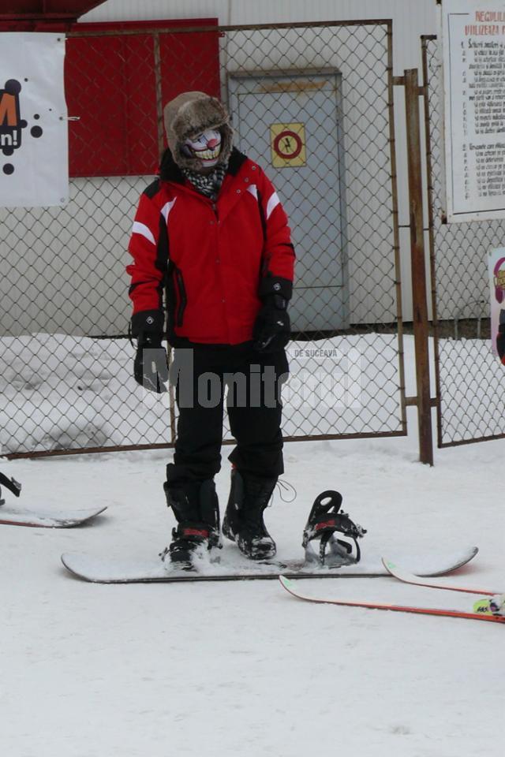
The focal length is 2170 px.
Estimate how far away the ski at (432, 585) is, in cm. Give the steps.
Edges: (382, 564), (495, 596)
True size ≈ 38.4 cm
Apparent size = sqrt((495 - 382)^2 + (596 - 564)^2) = 117 px
Depth = focal length * true size / apparent size = 2170 * 38.4 / 117 = 712.2 cm
